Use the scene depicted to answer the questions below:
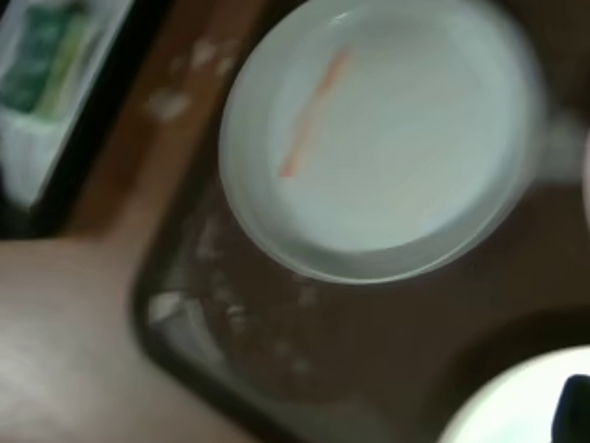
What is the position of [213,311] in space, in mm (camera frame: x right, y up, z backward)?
(-53, -58, -392)

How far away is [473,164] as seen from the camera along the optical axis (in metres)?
0.338

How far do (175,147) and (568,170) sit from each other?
0.254 m

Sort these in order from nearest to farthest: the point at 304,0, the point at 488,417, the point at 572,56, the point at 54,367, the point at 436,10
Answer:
the point at 488,417 → the point at 572,56 → the point at 436,10 → the point at 304,0 → the point at 54,367

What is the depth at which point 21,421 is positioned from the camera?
1.468 feet

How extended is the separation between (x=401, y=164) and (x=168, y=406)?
0.214 m

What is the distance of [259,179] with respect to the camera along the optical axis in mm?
388

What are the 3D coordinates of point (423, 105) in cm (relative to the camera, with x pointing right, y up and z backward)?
(7.5, 6.8, -35.4)

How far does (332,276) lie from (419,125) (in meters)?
0.101

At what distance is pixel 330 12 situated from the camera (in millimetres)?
379

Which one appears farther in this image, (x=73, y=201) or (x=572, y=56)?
(x=73, y=201)

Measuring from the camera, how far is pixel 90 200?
17.85 inches

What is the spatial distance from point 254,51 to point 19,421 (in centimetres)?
32.2

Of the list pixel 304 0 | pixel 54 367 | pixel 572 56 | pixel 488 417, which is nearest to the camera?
pixel 488 417

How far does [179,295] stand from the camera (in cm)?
40.5

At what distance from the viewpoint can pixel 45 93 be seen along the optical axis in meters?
0.487

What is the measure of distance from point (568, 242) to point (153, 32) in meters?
0.322

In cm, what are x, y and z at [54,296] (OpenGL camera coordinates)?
(-18.3, -5.7, -45.3)

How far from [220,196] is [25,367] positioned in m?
0.207

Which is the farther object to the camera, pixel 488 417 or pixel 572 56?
pixel 572 56

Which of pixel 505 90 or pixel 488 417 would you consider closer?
pixel 488 417

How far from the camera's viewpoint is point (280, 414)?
36.2cm

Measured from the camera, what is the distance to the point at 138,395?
407 millimetres
